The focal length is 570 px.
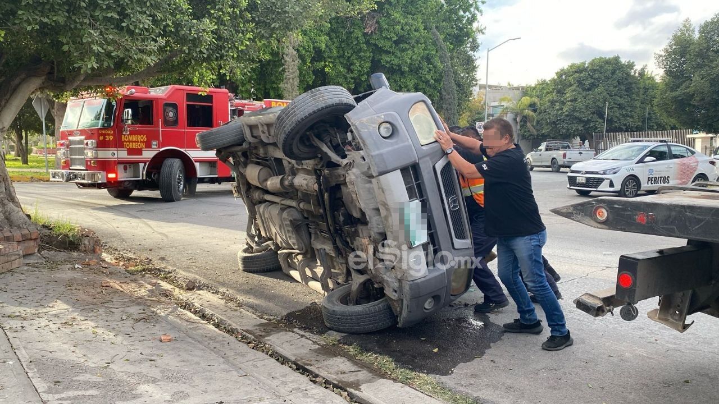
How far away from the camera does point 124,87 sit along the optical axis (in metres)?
13.7

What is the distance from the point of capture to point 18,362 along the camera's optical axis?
3.73 meters

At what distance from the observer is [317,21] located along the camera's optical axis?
16.8 metres

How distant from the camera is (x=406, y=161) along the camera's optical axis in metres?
3.93

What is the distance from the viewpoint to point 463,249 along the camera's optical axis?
14.2 feet

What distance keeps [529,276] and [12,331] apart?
3910 mm

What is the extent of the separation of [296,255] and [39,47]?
4682mm

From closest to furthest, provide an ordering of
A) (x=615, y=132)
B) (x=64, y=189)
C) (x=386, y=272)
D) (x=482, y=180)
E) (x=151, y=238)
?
(x=386, y=272) < (x=482, y=180) < (x=151, y=238) < (x=64, y=189) < (x=615, y=132)

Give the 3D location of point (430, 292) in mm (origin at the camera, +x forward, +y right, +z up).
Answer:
(4074, 511, -649)

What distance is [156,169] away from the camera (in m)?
14.6

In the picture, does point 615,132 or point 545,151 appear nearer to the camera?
point 545,151

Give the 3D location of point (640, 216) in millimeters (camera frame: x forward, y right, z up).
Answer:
(2715, 1348, -69)

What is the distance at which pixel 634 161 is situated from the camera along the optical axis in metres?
14.5

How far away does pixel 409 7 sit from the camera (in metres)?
27.0

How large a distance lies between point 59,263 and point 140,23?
305 centimetres

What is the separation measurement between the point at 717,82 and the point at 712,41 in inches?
85.7

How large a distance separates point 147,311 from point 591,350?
3700 millimetres

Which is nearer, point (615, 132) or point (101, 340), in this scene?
point (101, 340)

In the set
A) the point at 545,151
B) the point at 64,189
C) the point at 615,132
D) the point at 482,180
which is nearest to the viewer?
the point at 482,180

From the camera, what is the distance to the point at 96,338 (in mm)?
4258

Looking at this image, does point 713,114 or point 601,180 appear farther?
point 713,114

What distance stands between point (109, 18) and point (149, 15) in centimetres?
56

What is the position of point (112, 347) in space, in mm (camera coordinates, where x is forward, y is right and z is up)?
(4094, -1784, -1054)
